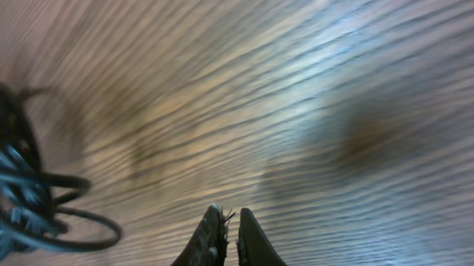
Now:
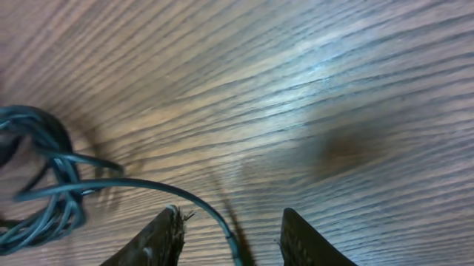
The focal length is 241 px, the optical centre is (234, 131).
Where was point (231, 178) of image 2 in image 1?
[257, 159]
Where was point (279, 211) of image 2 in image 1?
[315, 191]
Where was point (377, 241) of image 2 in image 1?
[440, 217]
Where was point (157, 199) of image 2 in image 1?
[181, 191]
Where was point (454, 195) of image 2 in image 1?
out of view
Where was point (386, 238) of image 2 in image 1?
[451, 212]
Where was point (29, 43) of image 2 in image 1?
[43, 47]
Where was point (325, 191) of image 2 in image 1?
[368, 163]
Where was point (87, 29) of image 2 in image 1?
[94, 23]
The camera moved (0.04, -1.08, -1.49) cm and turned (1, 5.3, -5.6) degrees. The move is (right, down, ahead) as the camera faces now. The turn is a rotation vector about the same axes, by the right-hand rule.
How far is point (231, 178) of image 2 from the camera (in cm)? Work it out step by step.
In image 1: (257, 159)
Lens distortion: small
With the camera's turn undone = (257, 159) rotated by (-1, -5.3, 5.6) degrees = (232, 164)
Parallax in y = 164 - 178 = -14 px
Pixels from centre = 164 - 131 = 33 px
Depth = (focal length · move down - pixels from centre · move ahead) / parallax = (241 · (-1.08) - 33 · (-1.49)) / (-14) = (-260.28 - (-49.17)) / (-14) = -211.11 / (-14) = 15.1 cm
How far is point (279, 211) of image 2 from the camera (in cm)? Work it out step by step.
In image 1: (315, 191)
Lens distortion: small
With the camera's turn undone = (315, 191) rotated by (-1, -5.3, 5.6) degrees = (285, 200)
Parallax in y = 200 - 211 = -11 px
Pixels from centre = 200 - 131 = 69 px
Depth = (focal length · move down - pixels from centre · move ahead) / parallax = (241 · (-1.08) - 69 · (-1.49)) / (-11) = (-260.28 - (-102.81)) / (-11) = -157.47 / (-11) = 14.3 cm
